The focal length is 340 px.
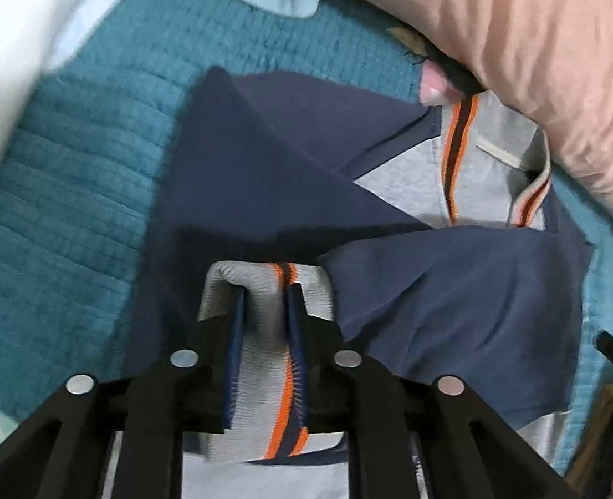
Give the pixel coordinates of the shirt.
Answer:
(275, 183)

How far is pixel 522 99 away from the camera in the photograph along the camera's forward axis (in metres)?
0.208

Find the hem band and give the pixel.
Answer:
(270, 288)

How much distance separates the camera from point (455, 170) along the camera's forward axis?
0.214 meters

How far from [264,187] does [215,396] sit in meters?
0.110

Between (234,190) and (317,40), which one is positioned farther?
(317,40)

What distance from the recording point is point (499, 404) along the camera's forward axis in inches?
8.02

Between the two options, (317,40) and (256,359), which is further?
(317,40)

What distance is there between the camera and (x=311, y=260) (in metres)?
0.164

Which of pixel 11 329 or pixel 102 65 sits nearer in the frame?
pixel 11 329

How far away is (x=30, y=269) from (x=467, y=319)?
24.0cm

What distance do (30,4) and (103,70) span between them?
0.200ft

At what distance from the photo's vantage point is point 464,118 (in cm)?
20.6

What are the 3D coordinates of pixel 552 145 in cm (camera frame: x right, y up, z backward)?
(23.1, 8.4, -24.3)

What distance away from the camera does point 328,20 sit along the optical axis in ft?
0.660

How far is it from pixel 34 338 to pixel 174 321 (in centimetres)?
7.6

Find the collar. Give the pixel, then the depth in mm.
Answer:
(475, 161), 231 mm

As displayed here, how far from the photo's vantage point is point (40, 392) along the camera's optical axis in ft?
0.400

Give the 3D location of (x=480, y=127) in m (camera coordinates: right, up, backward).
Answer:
(0.133, 0.085, -0.219)

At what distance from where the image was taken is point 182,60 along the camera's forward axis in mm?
161

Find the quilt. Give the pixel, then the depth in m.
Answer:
[54, 161], 0.134 m
